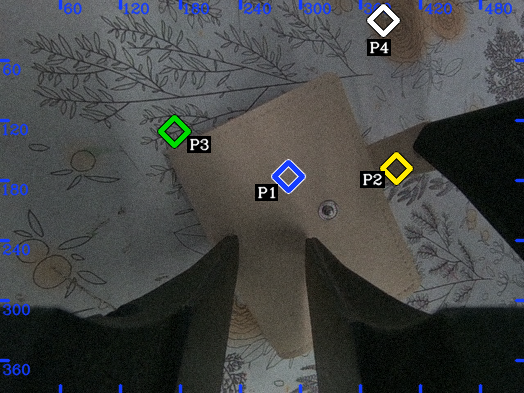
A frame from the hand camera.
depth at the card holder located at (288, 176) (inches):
5.8
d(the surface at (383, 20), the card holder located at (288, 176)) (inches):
4.5
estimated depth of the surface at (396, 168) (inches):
6.1
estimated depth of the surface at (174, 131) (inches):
5.8
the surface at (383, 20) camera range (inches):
7.6
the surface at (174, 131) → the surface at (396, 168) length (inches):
3.8
